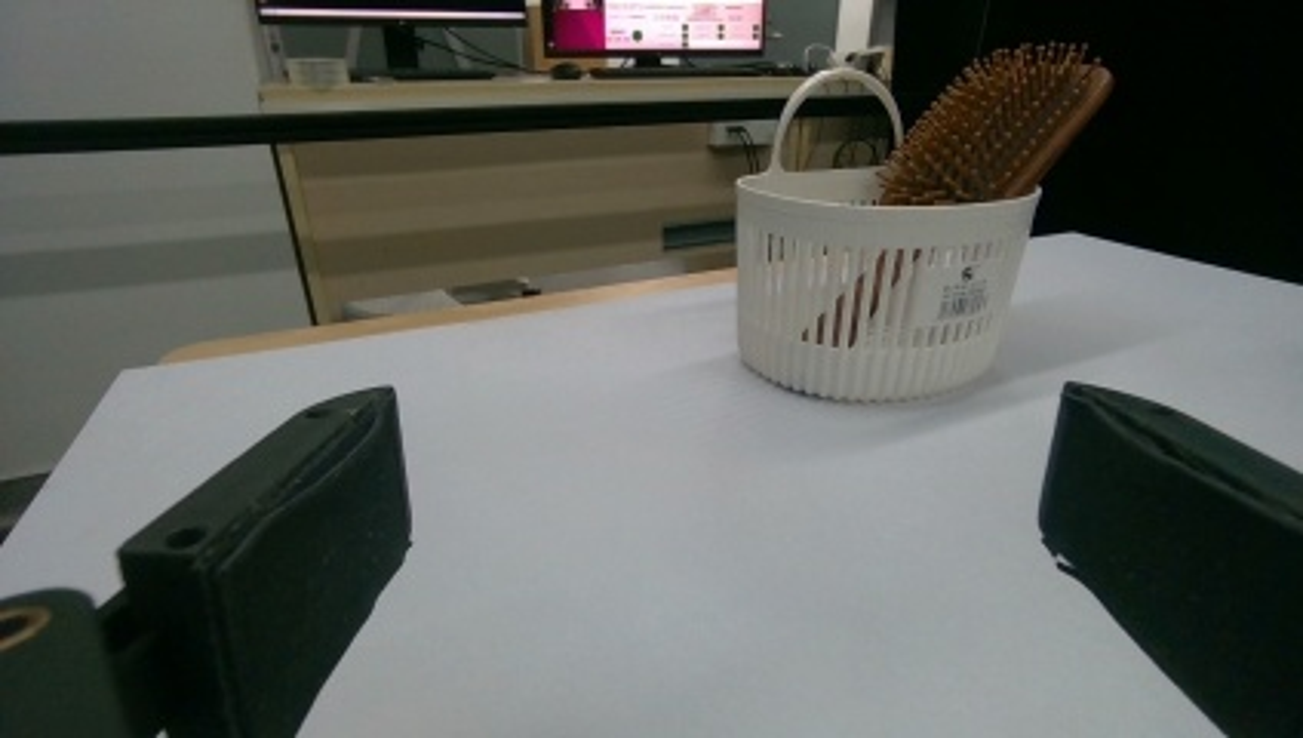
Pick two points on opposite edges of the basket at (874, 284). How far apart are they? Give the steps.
Actual size: about 14.3 cm
Edge pixels: (738, 205), (1012, 284)
Size in the image = sqrt((1012 - 738)^2 + (284 - 205)^2) = 285 px
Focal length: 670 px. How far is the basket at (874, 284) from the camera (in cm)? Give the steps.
Distance from the camera = focal length * actual size / size in the image = 670 * 14.3 / 285 = 33.6 cm
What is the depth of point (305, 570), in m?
0.07
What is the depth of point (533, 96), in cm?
133.2
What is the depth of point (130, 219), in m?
1.16
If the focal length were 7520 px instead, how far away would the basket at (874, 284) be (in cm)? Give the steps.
Distance from the camera = focal length * actual size / size in the image = 7520 * 14.3 / 285 = 377.3 cm
